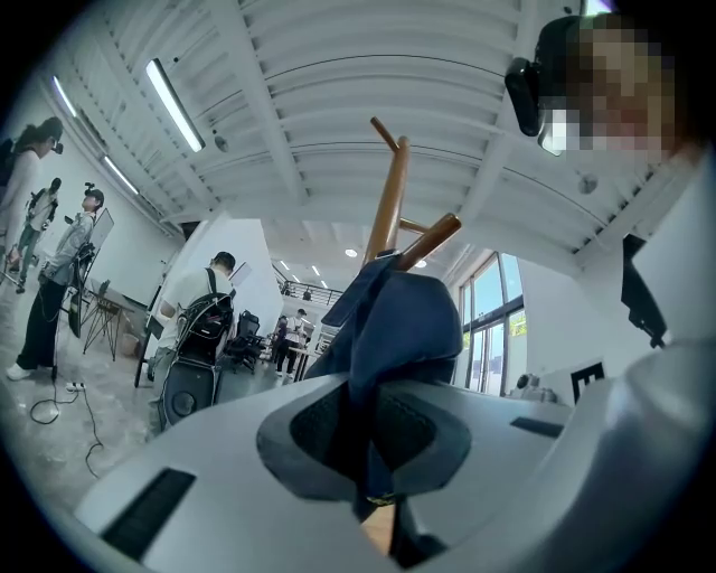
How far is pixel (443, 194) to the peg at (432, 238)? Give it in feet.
6.1 ft
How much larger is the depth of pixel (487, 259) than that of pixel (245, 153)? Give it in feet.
9.9 ft
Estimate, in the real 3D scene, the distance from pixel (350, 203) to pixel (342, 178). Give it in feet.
0.9 ft
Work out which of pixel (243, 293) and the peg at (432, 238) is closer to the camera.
the peg at (432, 238)
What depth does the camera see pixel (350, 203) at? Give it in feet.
5.9 ft
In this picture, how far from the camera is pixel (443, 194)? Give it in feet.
4.9 ft
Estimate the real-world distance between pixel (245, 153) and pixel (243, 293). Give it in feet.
9.3 ft
